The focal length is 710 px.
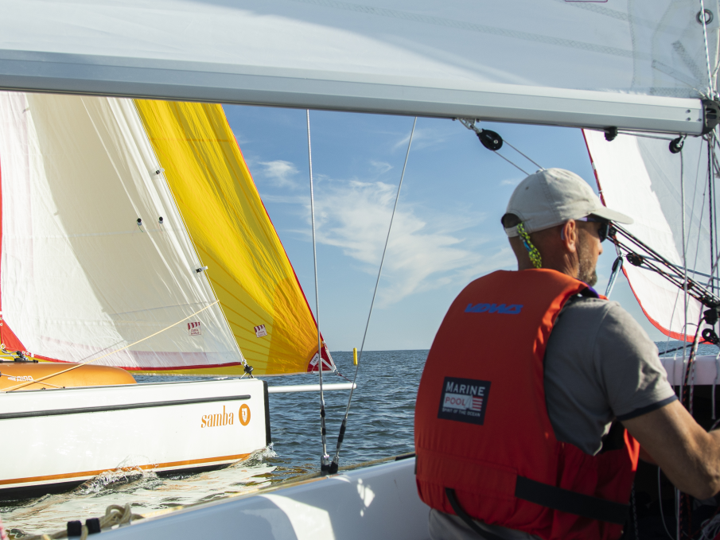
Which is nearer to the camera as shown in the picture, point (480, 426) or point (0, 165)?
point (480, 426)

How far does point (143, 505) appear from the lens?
4335mm

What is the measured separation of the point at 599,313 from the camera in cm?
118

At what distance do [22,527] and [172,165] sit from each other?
4487 mm

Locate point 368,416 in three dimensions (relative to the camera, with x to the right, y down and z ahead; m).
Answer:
(0.09, 2.39, 11.66)

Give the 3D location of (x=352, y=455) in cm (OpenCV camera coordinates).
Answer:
(-12, 203, 780)

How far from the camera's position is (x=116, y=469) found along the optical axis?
4801 mm

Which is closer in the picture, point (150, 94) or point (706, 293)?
point (150, 94)

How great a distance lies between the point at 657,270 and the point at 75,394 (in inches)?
144

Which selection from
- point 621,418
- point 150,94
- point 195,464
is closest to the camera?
point 621,418

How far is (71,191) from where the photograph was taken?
705cm

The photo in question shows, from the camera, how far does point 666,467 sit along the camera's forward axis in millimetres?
1164

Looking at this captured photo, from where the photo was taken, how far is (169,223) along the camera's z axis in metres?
7.23

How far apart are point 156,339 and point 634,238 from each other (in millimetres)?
5882

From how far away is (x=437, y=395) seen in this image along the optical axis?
1343 mm

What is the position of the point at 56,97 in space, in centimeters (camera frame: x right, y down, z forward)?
(-323, -184, 714)

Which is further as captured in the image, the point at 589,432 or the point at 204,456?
the point at 204,456

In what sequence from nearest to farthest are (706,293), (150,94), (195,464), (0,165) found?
(150,94) → (706,293) → (195,464) → (0,165)

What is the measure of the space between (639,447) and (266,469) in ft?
15.7

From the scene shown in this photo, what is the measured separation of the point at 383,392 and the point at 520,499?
16.3 metres

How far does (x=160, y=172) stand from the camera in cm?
723

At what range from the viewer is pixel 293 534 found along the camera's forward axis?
156cm

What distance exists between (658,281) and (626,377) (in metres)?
6.38
